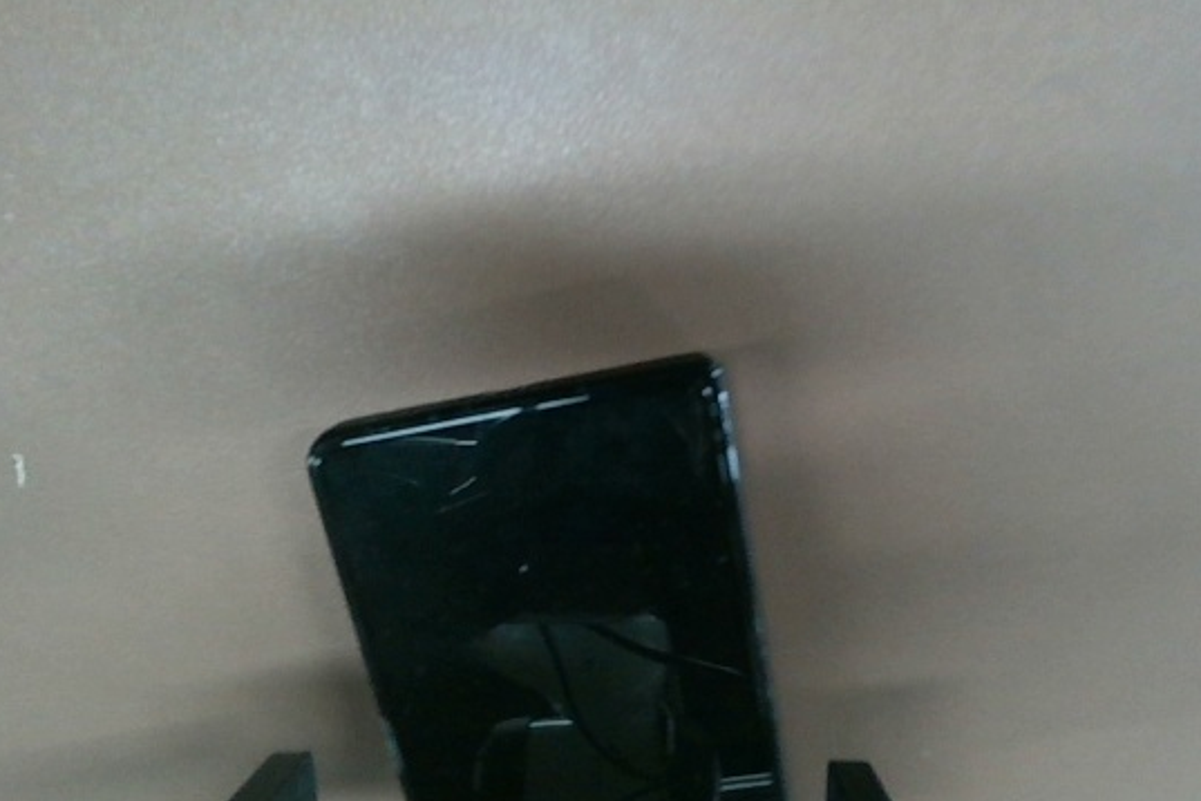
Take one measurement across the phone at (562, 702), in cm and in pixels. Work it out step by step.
Physical size ≈ 6.8 cm
Opposite edges: (390, 729), (766, 671)
Apparent size = sqrt((766 - 390)^2 + (729 - 671)^2) = 380 px
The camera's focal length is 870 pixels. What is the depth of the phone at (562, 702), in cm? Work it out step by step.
Distance = focal length * physical size / apparent size = 870 * 6.8 / 380 = 15.6 cm
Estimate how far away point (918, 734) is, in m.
0.17
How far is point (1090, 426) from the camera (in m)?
0.16
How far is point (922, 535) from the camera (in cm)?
16.1
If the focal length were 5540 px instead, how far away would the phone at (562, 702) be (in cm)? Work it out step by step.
Distance = focal length * physical size / apparent size = 5540 * 6.8 / 380 = 99.1 cm
